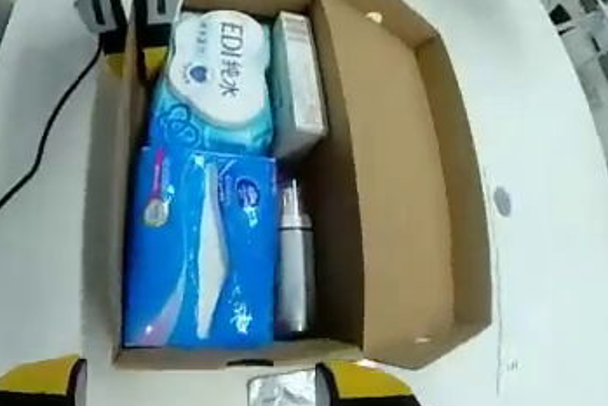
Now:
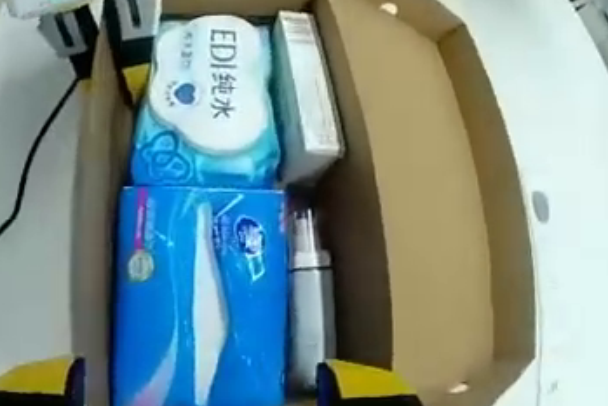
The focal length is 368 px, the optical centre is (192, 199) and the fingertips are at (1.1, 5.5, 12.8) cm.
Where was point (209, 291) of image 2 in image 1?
[212, 237]
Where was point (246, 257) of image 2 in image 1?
[244, 210]
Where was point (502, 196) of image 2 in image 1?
[464, 185]
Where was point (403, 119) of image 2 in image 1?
[378, 111]
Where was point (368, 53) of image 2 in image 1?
[354, 54]
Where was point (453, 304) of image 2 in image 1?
[416, 269]
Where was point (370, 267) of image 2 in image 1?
[345, 231]
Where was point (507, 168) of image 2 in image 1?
[470, 163]
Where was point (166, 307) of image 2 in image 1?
[176, 249]
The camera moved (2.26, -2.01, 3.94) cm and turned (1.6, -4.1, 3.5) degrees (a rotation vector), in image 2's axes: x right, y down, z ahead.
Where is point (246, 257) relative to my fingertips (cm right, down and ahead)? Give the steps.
Match in image 1: (244, 210)
Lens distortion: small
Without the rotation = (244, 210) rotated by (-1.6, 4.1, -3.5) degrees = (272, 216)
Disparity in y = 216 - 257 = -41 px
Pixels from centre = 216 - 199 = 17 px
Depth = (focal length * move down - pixels from centre * move ahead) / disparity = (368 * (-2.01) - 17 * 3.94) / (-41) = (-739.68 - 66.98) / (-41) = -806.66 / (-41) = 19.7 cm
Right of the camera = (x - centre x) * depth / focal length = (246 - 192) * 19.7 / 368 = 2.9 cm
Down from the camera = (y - centre y) * depth / focal length = (257 - 199) * 19.7 / 368 = 3.1 cm
From the fingertips = (right, down, depth) - fingertips = (2.9, 3.1, 19.7) - (1.1, 5.5, 12.8) = (1.8, -2.4, 6.9) cm
Between the fingers? no
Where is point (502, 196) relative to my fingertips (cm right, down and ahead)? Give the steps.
Match in image 1: (464, 185)
Lens distortion: too large to triangulate
Estimated depth: about 21.3 cm
Right of the camera: about 24.4 cm
Down from the camera: about -0.3 cm
From the fingertips = (right, down, depth) - fingertips = (24.4, -0.3, 21.3) - (1.1, 5.5, 12.8) = (23.3, -5.8, 8.5) cm
Between the fingers? no
